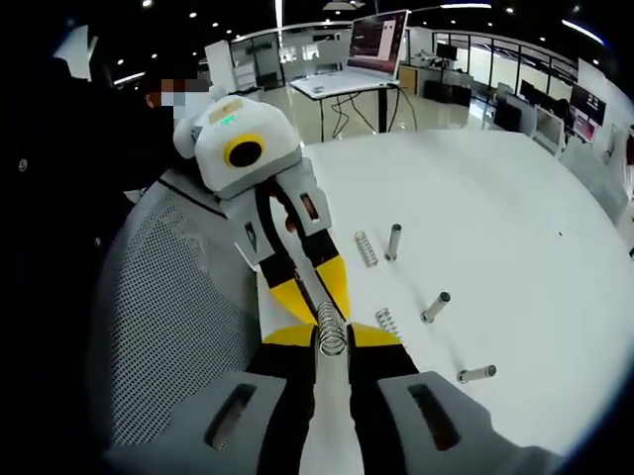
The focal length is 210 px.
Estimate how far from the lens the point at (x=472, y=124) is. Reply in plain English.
The depth of the point at (x=472, y=124) is 2554 millimetres.

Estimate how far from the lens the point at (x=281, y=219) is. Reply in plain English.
The depth of the point at (x=281, y=219) is 346 millimetres.

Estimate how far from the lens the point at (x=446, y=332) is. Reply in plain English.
The depth of the point at (x=446, y=332) is 189 millimetres.

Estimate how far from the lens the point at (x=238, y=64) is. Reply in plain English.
The depth of the point at (x=238, y=64) is 3304 millimetres.

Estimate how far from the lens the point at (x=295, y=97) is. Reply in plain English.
The depth of the point at (x=295, y=97) is 3483 millimetres.

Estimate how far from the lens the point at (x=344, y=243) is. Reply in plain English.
The depth of the point at (x=344, y=243) is 295 millimetres.

